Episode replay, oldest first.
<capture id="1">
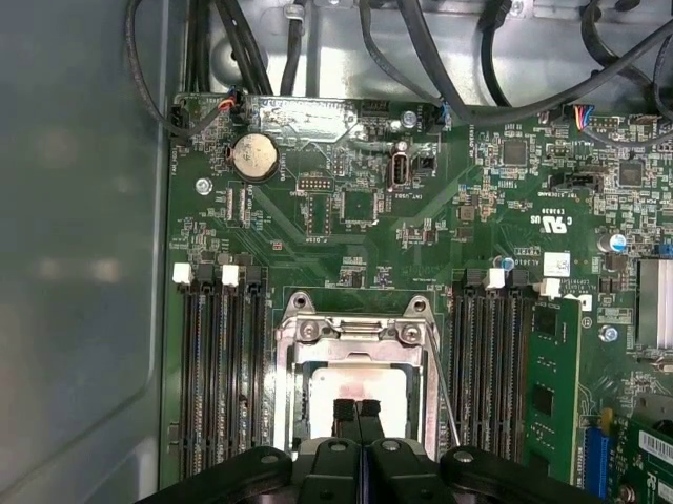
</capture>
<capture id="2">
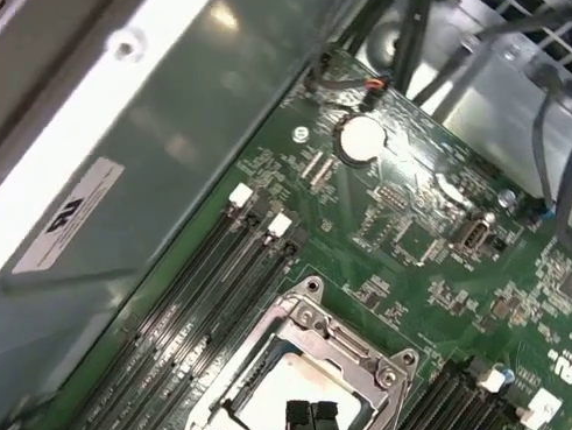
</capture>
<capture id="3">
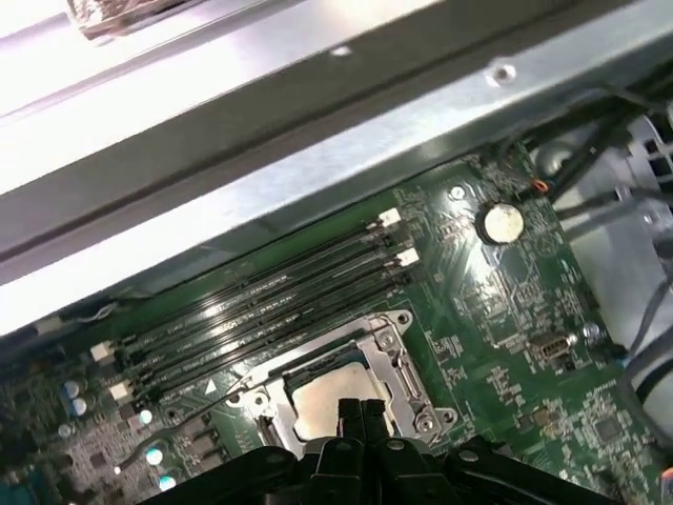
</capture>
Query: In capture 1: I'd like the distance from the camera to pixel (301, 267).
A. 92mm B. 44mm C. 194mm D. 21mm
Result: C
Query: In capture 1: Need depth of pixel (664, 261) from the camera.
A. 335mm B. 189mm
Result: B
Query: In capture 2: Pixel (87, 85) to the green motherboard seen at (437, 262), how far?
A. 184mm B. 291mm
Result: A
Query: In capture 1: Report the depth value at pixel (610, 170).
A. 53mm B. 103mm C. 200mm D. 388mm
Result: C
